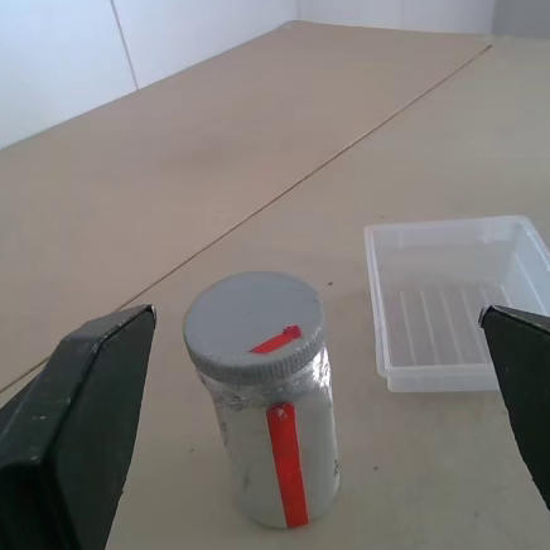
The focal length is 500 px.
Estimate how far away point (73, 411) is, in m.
0.065
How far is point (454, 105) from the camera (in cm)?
54.6
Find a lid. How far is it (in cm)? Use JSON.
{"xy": [254, 322], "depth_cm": 16.5}
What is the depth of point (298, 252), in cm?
37.3
